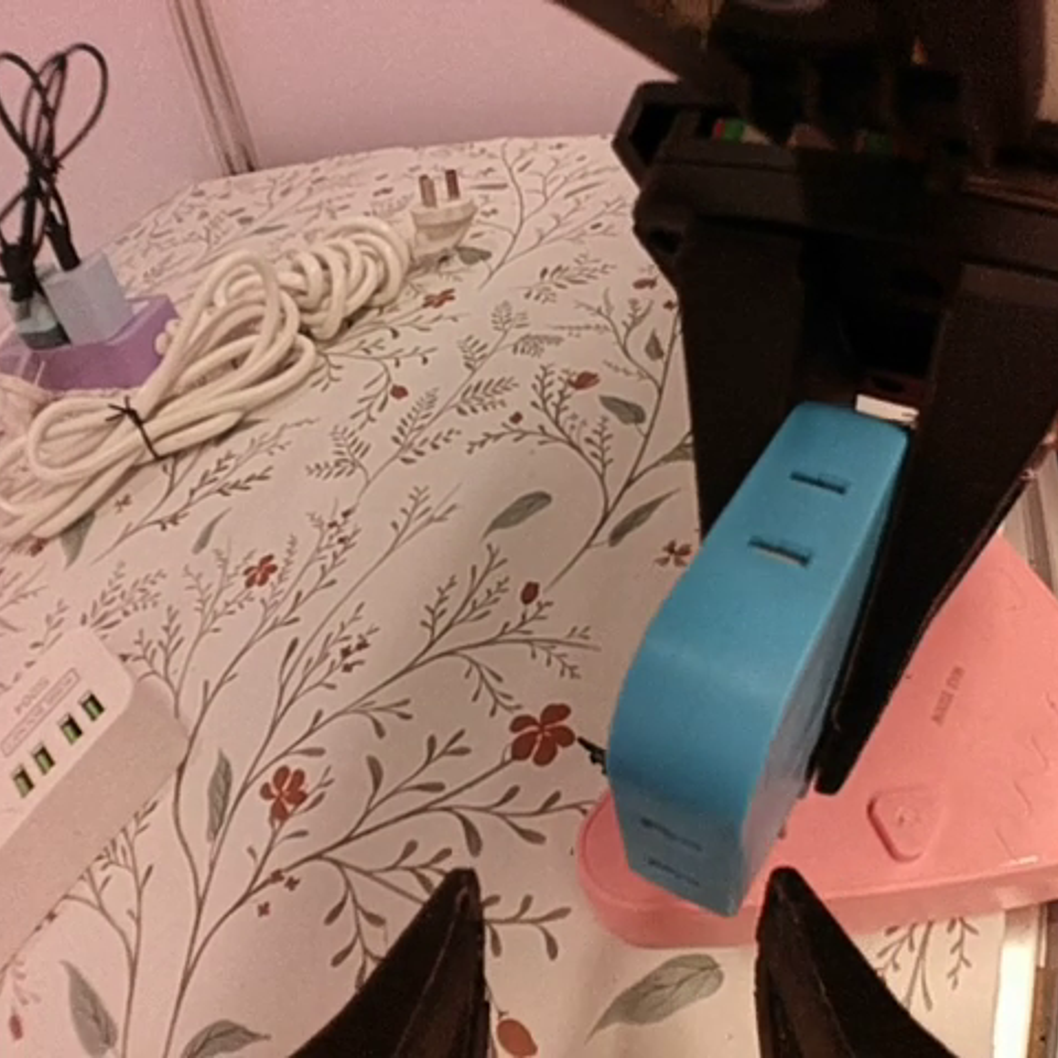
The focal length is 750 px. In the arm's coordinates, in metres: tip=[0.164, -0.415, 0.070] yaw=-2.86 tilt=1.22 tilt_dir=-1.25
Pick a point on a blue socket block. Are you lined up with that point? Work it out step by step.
Blue socket block: at (724, 704)
Where the gripper would land if lowered straight down: (653, 986)
Error right in the image ~ 0.014 m
Error up in the image ~ 0.008 m
Image right, in the arm's axes = (cos(yaw), sin(yaw)) = (cos(-2.86), sin(-2.86)) = (-0.961, -0.278)
Image up, in the arm's axes = (-sin(yaw), cos(yaw)) = (0.278, -0.961)
Move = error right * image right + error up * image up = 0.014 * (-0.961, -0.278) + 0.008 * (0.278, -0.961) = (-0.011, -0.012) m
Goal = tip + move = (0.164, -0.415) + (-0.011, -0.012) = (0.153, -0.427) m
Distance to move = sqrt((-0.011)**2 + (-0.012)**2) = 0.016 m
Lined up (within 0.02 m)? 0.016 < 0.02, so yes
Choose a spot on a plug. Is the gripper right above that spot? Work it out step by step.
Plug: at (439, 225)
Where the gripper would land if lowered straight down: (653, 986)
Error right in the image ~ -0.103 m
Error up in the image ~ 0.344 m
Image right, in the arm's axes = (cos(yaw), sin(yaw)) = (cos(-2.86), sin(-2.86)) = (-0.961, -0.278)
Image up, in the arm's axes = (-sin(yaw), cos(yaw)) = (0.278, -0.961)
Move = error right * image right + error up * image up = -0.103 * (-0.961, -0.278) + 0.344 * (0.278, -0.961) = (0.195, -0.302) m
Goal = tip + move = (0.164, -0.415) + (0.195, -0.302) = (0.359, -0.717) m
Distance to move = sqrt(0.195**2 + (-0.302)**2) = 0.359 m
Lined up (within 0.02 m)? 0.359 >= 0.02, so no
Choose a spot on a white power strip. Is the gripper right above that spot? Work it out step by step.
White power strip: at (82, 743)
Where the gripper would land if lowered straight down: (653, 986)
Error right in the image ~ -0.150 m
Error up in the image ~ 0.041 m
Image right, in the arm's axes = (cos(yaw), sin(yaw)) = (cos(-2.86), sin(-2.86)) = (-0.961, -0.278)
Image up, in the arm's axes = (-sin(yaw), cos(yaw)) = (0.278, -0.961)
Move = error right * image right + error up * image up = -0.150 * (-0.961, -0.278) + 0.041 * (0.278, -0.961) = (0.156, 0.002) m
Goal = tip + move = (0.164, -0.415) + (0.156, 0.002) = (0.320, -0.413) m
Distance to move = sqrt(0.156**2 + 0.002**2) = 0.156 m
Lined up (within 0.02 m)? 0.156 >= 0.02, so no
